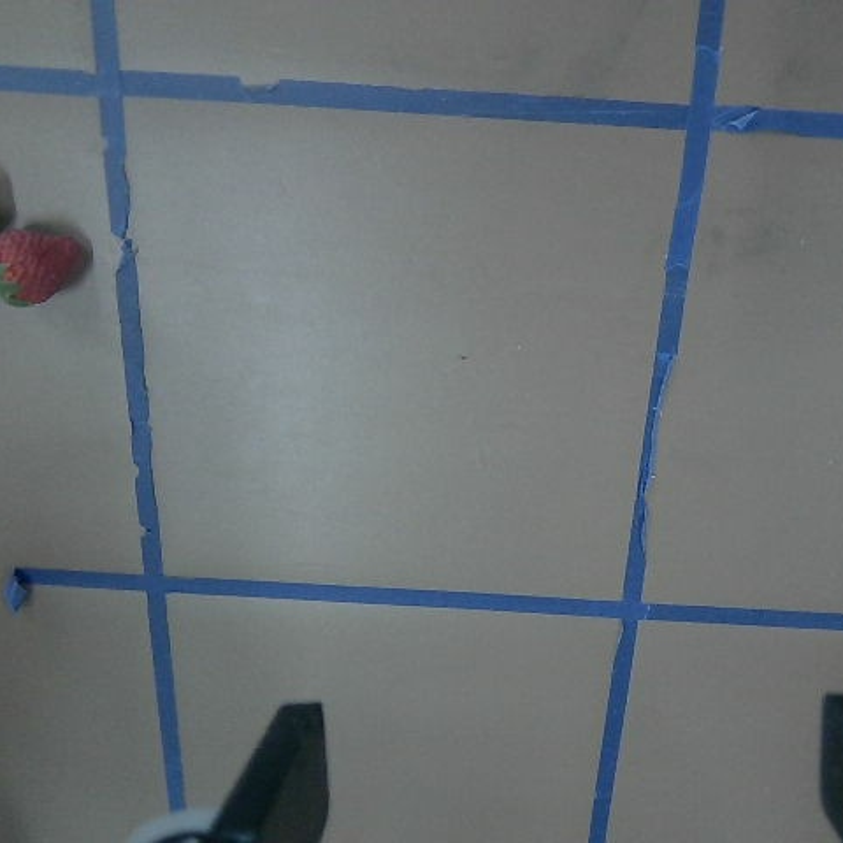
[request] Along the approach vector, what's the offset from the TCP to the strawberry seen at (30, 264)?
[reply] 18.8 cm more.
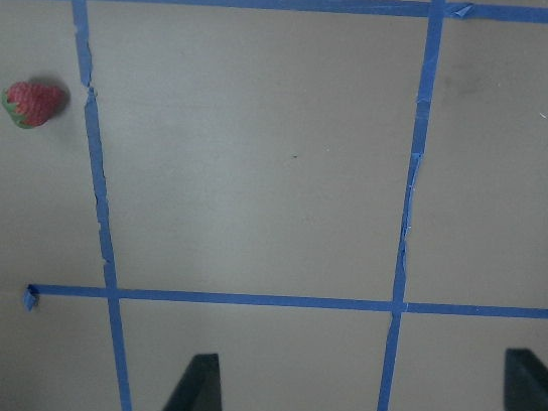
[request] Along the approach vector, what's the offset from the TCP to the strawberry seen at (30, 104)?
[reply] 17.0 cm more.
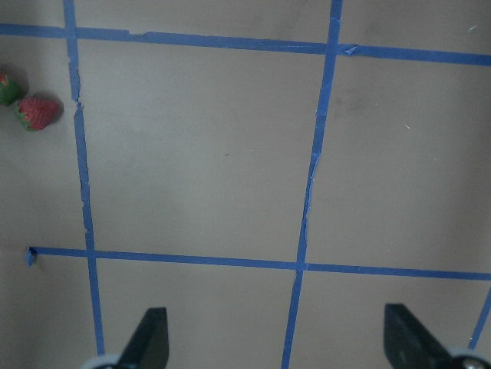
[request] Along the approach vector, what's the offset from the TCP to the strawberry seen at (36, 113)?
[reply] 18.6 cm more.
